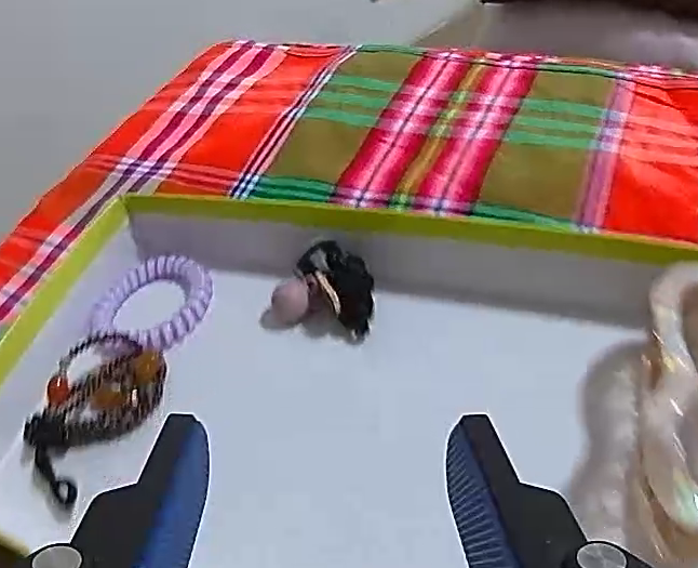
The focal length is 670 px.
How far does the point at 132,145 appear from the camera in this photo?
1.188ft

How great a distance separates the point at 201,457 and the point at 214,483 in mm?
99

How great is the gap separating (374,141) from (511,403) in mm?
157

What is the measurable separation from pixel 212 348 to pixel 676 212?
0.190 metres

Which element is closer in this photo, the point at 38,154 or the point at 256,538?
the point at 256,538

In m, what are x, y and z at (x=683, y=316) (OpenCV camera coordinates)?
(0.099, 0.010, 0.178)

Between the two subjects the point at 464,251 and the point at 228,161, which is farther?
the point at 228,161

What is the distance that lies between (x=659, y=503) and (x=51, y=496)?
0.195 metres

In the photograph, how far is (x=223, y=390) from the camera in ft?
0.763

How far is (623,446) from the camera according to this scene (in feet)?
0.612

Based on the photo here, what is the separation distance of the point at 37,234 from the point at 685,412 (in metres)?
0.310

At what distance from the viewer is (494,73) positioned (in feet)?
1.100

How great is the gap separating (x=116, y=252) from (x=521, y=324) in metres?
0.172

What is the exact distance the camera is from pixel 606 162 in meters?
0.267

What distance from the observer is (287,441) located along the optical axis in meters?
0.213

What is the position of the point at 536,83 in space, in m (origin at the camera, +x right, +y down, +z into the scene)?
(0.097, -0.102, 0.322)

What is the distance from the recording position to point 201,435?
117 mm

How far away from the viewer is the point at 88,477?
0.707 ft

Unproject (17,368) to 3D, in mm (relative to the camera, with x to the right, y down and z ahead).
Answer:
(-127, 33, 232)

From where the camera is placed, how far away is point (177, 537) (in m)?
0.094

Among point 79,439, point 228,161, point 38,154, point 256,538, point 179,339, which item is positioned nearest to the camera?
point 256,538

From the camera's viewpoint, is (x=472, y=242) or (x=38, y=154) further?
(x=38, y=154)

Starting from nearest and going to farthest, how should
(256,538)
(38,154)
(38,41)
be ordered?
(256,538) < (38,41) < (38,154)
